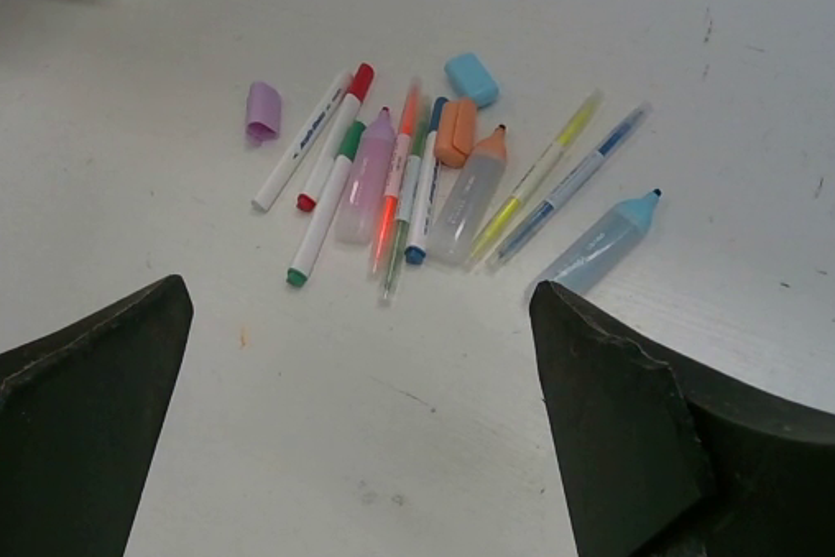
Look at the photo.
Along the direction of approach, how far does the red-capped marker near (362, 79) lie ahead of the tips? Answer in a sentence.

The red-capped marker near (362, 79) is 28.9 cm ahead.

how far forward must the claw go to be level with the blue block near (472, 81)
Tell me briefly.

26.5 cm from the fingertips.

Relative to the gripper, how far over to the left or right is the blue block near (472, 81)? Tell me briefly.

Looks like 6.2 cm right.

